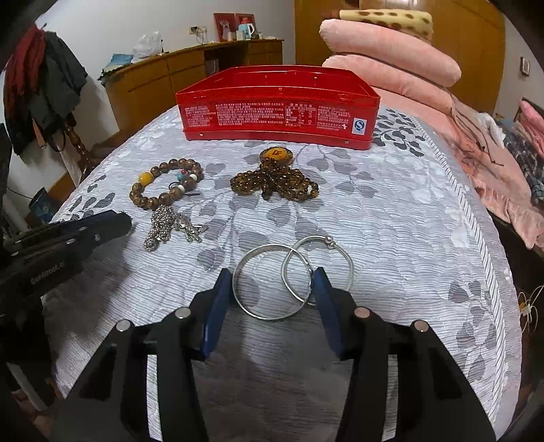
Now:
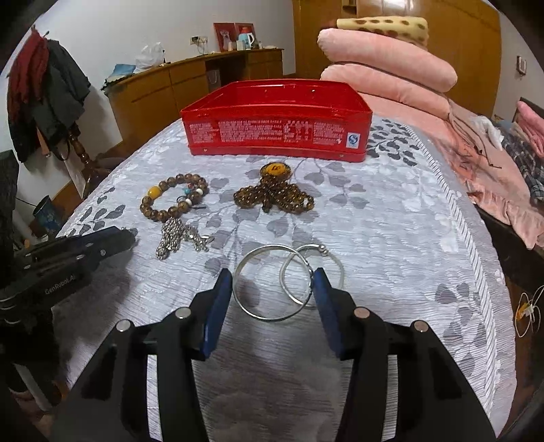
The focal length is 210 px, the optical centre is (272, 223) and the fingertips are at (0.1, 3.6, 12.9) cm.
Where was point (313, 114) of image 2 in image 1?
[318, 97]
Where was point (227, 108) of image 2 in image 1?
[225, 90]
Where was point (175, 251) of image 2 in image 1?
[165, 242]
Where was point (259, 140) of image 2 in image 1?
[259, 124]
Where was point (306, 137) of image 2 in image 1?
[309, 122]
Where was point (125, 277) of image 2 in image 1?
[111, 270]
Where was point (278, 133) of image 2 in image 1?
[279, 116]
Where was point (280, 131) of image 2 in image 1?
[282, 114]
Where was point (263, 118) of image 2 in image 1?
[263, 100]
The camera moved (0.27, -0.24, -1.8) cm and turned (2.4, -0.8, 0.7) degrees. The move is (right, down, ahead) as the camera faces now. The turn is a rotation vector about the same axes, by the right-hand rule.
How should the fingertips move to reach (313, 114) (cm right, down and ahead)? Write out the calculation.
Same point in image 1: (318, 97)
Lens distortion: too large to triangulate
Estimated depth ≈ 20.9 cm
Right of the camera ≈ 4.6 cm
Down from the camera ≈ -12.1 cm
From the fingertips = (right, down, depth) − fingertips = (4.6, -12.1, 20.9) − (0.1, 3.6, 12.9) = (4.5, -15.7, 8.0) cm
Is that point where the fingertips would close? no
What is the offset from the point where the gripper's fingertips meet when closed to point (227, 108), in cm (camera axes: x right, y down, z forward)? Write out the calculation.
Same point in image 1: (225, 90)
Lens distortion: too large to triangulate
Estimated depth ≈ 21.9 cm
Right of the camera ≈ -5.4 cm
Down from the camera ≈ -13.7 cm
From the fingertips = (right, down, depth) − fingertips = (-5.4, -13.7, 21.9) − (0.1, 3.6, 12.9) = (-5.5, -17.3, 9.0) cm
Is that point where the fingertips would close? no
